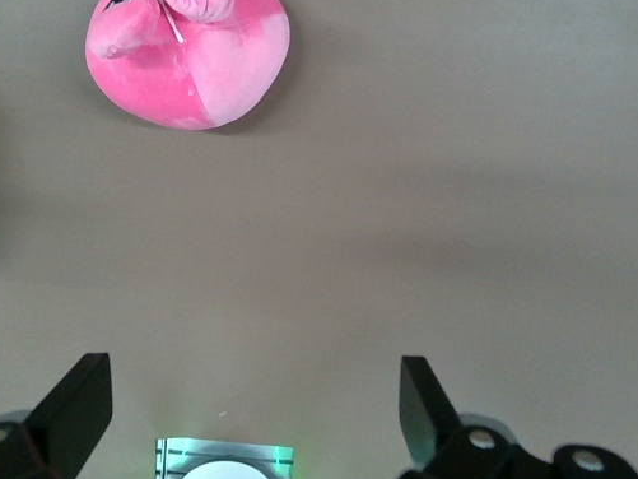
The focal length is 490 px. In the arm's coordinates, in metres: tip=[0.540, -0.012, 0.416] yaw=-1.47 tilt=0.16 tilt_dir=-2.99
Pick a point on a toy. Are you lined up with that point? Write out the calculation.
Toy: at (190, 33)
Spot straight below the gripper: (277, 143)
Gap right in the image ≈ -0.064 m
Gap up in the image ≈ 0.116 m
Image right, in the arm's axes = (cos(yaw), sin(yaw)) = (cos(-1.47), sin(-1.47)) = (0.101, -0.995)
Image up, in the arm's axes = (-sin(yaw), cos(yaw)) = (0.995, 0.101)
Move = gap right × image right + gap up × image up = -0.064 × (0.101, -0.995) + 0.116 × (0.995, 0.101) = (0.109, 0.075) m
Target = tip + move = (0.540, -0.012) + (0.109, 0.075) = (0.649, 0.063) m
Length of the move = √(0.109² + 0.075²) = 0.132 m
Lined up (within 0.02 m)? 0.132 ≥ 0.02, so no
